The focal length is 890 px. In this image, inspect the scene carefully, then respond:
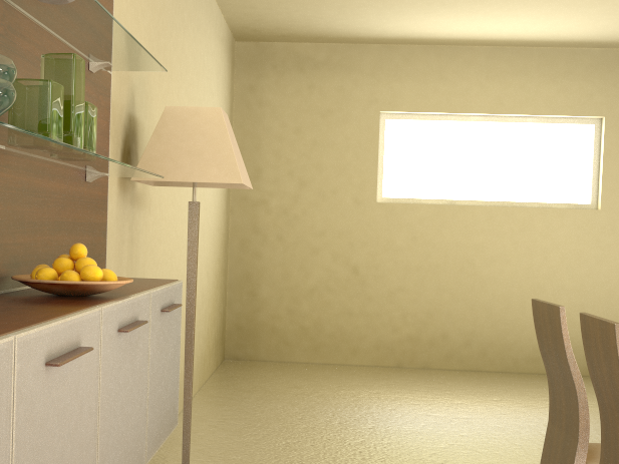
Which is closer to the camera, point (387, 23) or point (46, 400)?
point (46, 400)

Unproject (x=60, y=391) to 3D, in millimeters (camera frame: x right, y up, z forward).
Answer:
(-530, -340, 1857)

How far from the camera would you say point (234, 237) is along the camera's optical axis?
836cm

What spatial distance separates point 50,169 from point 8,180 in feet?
1.24

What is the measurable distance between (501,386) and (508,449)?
2.30 meters

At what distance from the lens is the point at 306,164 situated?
27.4ft

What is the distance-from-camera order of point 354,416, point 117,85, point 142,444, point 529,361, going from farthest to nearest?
1. point 529,361
2. point 354,416
3. point 117,85
4. point 142,444

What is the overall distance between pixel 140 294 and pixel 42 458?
939 mm

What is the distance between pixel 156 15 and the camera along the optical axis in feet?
15.2

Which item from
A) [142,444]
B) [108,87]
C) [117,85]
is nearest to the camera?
[142,444]

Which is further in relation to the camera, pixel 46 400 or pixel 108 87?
pixel 108 87

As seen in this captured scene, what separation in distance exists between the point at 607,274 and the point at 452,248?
141cm

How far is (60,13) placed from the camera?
2.51m

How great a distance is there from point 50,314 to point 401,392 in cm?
537

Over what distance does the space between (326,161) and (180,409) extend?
129 inches

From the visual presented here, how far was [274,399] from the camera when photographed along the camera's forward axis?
21.3 feet

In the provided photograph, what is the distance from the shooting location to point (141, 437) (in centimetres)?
273

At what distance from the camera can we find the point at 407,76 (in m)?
8.33

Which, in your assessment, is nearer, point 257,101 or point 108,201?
point 108,201

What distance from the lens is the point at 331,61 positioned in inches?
328

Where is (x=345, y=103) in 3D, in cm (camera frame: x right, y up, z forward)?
(33, 119, 834)

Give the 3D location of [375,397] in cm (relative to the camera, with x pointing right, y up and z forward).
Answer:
(50, -126, 676)

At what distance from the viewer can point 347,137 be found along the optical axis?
8338 mm
